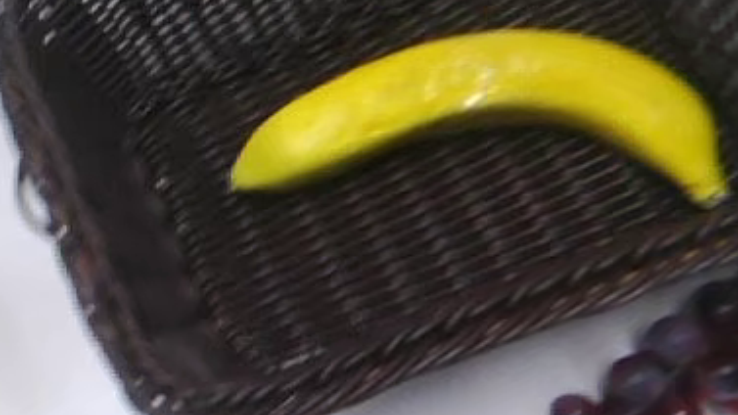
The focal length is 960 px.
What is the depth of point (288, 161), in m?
0.37
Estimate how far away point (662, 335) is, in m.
0.37
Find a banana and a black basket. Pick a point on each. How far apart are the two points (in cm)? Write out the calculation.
Banana: at (490, 94), depth: about 37.5 cm
Black basket: at (98, 275), depth: about 32.9 cm
Gap in the image plane: about 16.3 cm
Depth gap = 37.5 - 32.9 = 4.6 cm
Total distance = sqrt(gap in the image plane^2 + depth gap^2) = sqrt(16.3^2 + 4.6^2) = 16.9 cm
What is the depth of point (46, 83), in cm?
35.5
